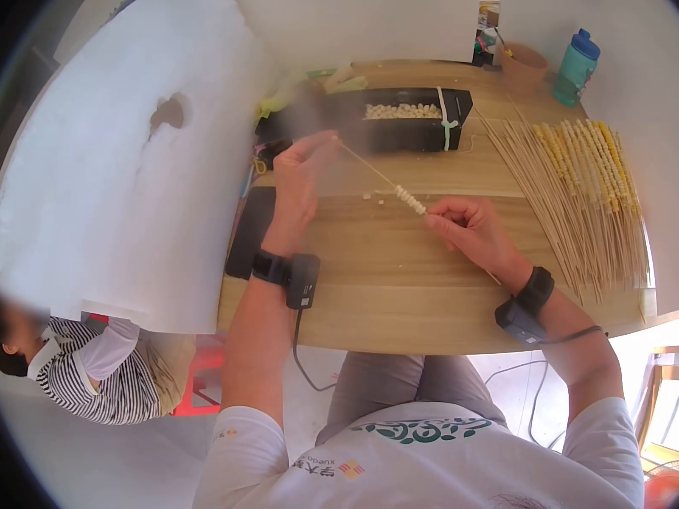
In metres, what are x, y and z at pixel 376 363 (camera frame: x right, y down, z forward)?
(0.061, 0.191, 0.422)

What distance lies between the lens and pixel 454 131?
33.2cm

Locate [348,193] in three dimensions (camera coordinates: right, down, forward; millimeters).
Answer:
(14, -95, 401)

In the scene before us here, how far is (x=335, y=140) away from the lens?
13.43 inches

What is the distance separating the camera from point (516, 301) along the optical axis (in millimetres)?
241

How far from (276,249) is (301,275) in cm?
4.8

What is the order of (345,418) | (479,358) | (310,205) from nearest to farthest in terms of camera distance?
(310,205) → (345,418) → (479,358)

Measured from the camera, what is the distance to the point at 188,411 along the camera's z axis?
69.8 cm

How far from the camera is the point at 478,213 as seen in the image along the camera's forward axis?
0.861ft

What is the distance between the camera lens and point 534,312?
0.764ft

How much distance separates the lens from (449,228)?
282 mm

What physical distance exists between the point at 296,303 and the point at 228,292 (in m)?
0.16

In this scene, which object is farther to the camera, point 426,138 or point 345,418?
point 345,418

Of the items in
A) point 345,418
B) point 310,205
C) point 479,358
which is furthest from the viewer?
point 479,358

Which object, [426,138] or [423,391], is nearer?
[426,138]

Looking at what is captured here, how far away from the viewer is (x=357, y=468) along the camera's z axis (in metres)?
0.20

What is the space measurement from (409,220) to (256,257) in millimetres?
218

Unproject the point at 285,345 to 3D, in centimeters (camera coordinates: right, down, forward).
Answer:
(-7.5, 12.4, 33.8)

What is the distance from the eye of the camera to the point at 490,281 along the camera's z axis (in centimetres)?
30.4

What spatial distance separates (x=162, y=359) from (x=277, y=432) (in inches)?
25.41

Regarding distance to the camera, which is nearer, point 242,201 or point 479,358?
point 242,201

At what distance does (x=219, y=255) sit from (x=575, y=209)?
0.61m

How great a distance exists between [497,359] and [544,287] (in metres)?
0.92
